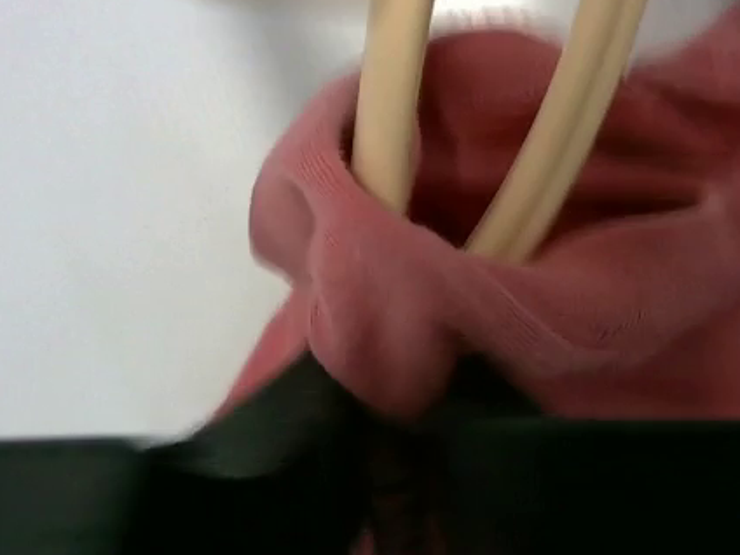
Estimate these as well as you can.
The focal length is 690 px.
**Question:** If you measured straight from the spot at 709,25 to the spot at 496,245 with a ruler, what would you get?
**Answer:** Roughly 159 mm

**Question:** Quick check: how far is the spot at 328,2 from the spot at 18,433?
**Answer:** Roughly 226 mm

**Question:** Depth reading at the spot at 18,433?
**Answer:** Roughly 313 mm

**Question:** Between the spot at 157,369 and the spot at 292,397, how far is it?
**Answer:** Roughly 207 mm

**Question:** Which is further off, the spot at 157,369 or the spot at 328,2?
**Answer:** The spot at 157,369

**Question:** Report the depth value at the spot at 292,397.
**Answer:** Roughly 97 mm

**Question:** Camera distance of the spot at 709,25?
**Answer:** Roughly 208 mm

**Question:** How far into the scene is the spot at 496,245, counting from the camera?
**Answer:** Roughly 103 mm

